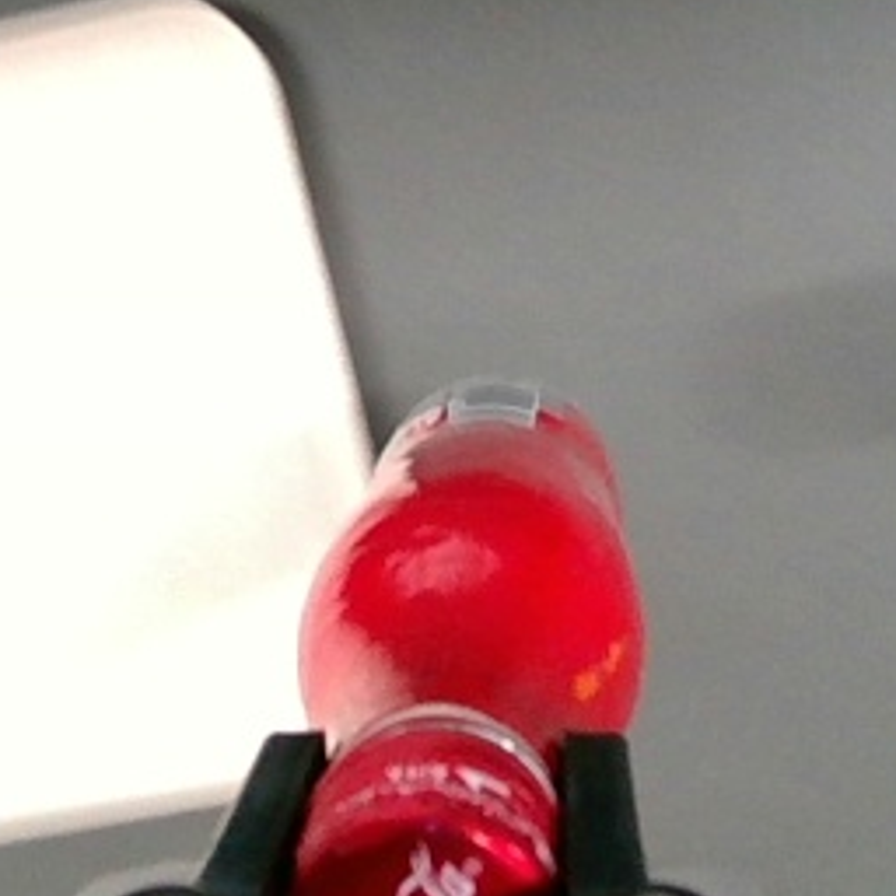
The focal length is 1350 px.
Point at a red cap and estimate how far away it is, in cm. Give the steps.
Position in the image: (428, 890)
Edge pixels: (295, 882), (558, 882)
Size in pixels = 558 - 295 = 263 px
Real size ~ 2.4 cm
Depth = focal length * real size / size in pixels = 1350 * 2.4 / 263 = 12.3 cm
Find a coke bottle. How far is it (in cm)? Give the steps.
Position in the image: (474, 607)
Edge pixels: (308, 713), (613, 728)
Size in pixels = sqrt((613 - 308)**2 + (728 - 713)**2) = 305 px
Real size ~ 3.9 cm
Depth = focal length * real size / size in pixels = 1350 * 3.9 / 305 = 17.3 cm
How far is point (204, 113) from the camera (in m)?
0.420
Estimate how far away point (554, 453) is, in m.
0.217
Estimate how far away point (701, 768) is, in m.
0.461
